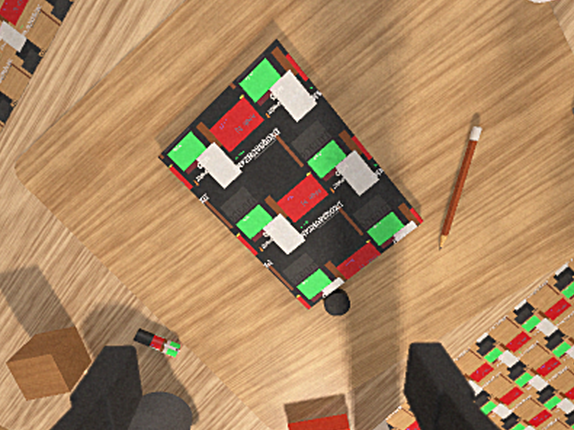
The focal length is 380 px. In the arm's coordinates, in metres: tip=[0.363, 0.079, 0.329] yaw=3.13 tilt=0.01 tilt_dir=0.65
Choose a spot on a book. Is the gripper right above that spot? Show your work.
Book: at (291, 179)
Spot straight below the gripper: (274, 173)
Offset right in the image ≈ 0.016 m
Offset up in the image ≈ -0.006 m
Image right, in the arm's axes = (cos(yaw), sin(yaw)) = (cos(3.13), sin(3.13)) = (-1.000, 0.012)
Image up, in the arm's axes = (-sin(yaw), cos(yaw)) = (-0.012, -1.000)
Move = offset right · image right + offset up · image up = 0.016 · (-1.000, 0.012) + (-0.006) · (-0.012, -1.000) = (-0.016, 0.006) m
Goal = tip + move = (0.363, 0.079) + (-0.016, 0.006) = (0.347, 0.085) m
Length of the move = √((-0.016)² + 0.006²) = 0.017 m
Lined up (within 0.02 m)? 0.017 < 0.02, so yes
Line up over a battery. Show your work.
Battery: at (157, 342)
Spot straight below the gripper: (274, 173)
Offset right in the image ≈ -0.131 m
Offset up in the image ≈ -0.186 m
Image right, in the arm's axes = (cos(yaw), sin(yaw)) = (cos(3.13), sin(3.13)) = (-1.000, 0.012)
Image up, in the arm's axes = (-sin(yaw), cos(yaw)) = (-0.012, -1.000)
Move = offset right · image right + offset up · image up = -0.131 · (-1.000, 0.012) + (-0.186) · (-0.012, -1.000) = (0.133, 0.184) m
Goal = tip + move = (0.363, 0.079) + (0.133, 0.184) = (0.496, 0.263) m
Length of the move = √(0.133² + 0.184²) = 0.227 m
Lined up before the move (within 0.02 m)? 0.227 ≥ 0.02, so no
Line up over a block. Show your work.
Block: at (50, 363)
Spot straight below the gripper: (274, 173)
Offset right in the image ≈ -0.228 m
Offset up in the image ≈ -0.185 m
Image right, in the arm's axes = (cos(yaw), sin(yaw)) = (cos(3.13), sin(3.13)) = (-1.000, 0.012)
Image up, in the arm's axes = (-sin(yaw), cos(yaw)) = (-0.012, -1.000)
Move = offset right · image right + offset up · image up = -0.228 · (-1.000, 0.012) + (-0.185) · (-0.012, -1.000) = (0.230, 0.182) m
Goal = tip + move = (0.363, 0.079) + (0.230, 0.182) = (0.593, 0.261) m
Length of the move = √(0.230² + 0.182²) = 0.293 m
Lined up before the move (within 0.02 m)? 0.293 ≥ 0.02, so no
